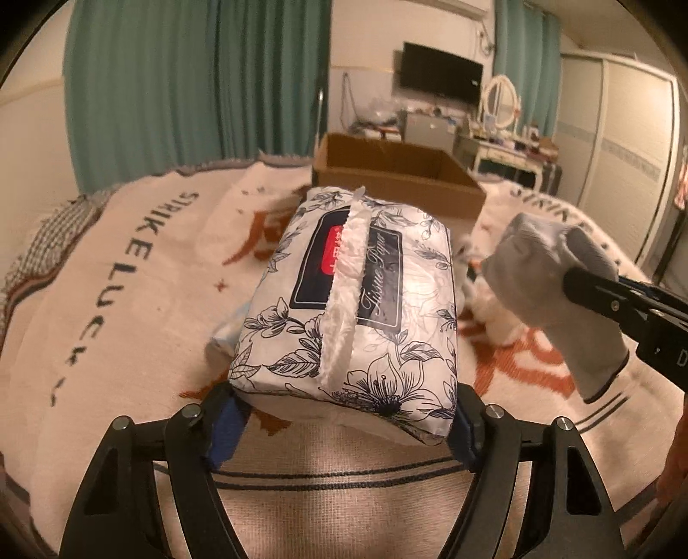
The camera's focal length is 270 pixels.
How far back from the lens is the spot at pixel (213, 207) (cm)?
40.2
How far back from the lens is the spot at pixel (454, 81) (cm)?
151.1
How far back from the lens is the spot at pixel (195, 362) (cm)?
20.4
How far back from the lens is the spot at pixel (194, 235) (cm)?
33.5
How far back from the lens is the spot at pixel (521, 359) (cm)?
21.5
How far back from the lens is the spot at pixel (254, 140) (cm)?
188.8
